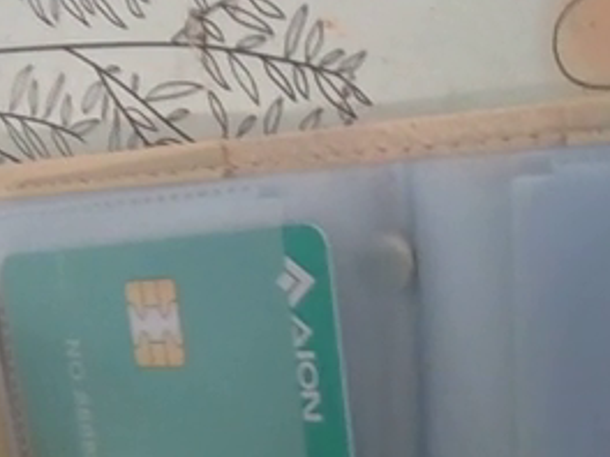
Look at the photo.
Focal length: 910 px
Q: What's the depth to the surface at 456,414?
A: 105 millimeters
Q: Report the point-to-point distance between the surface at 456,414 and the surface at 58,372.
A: 57 millimeters
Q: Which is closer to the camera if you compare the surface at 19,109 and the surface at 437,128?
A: the surface at 437,128
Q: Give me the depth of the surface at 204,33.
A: 123 millimeters
